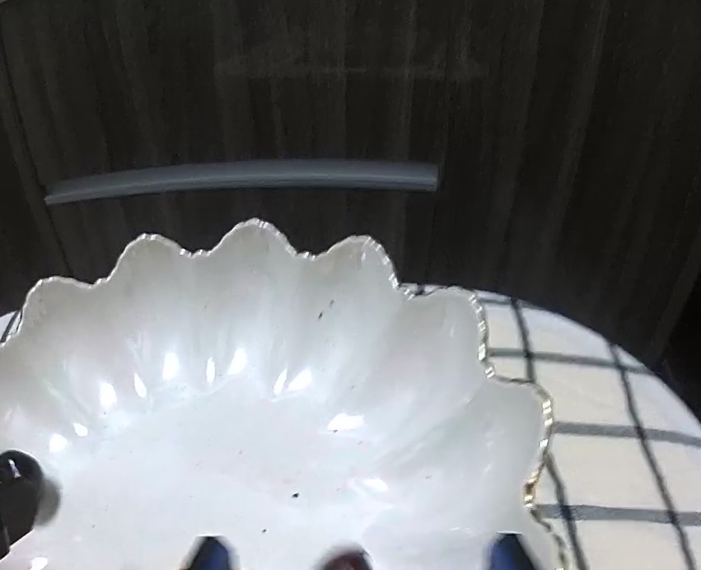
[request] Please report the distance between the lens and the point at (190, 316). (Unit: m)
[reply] 0.272 meters
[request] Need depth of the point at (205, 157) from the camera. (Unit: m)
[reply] 0.658 meters
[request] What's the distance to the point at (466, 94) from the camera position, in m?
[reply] 0.577 meters
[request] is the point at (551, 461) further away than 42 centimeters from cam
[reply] no
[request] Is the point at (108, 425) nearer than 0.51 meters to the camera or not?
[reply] yes
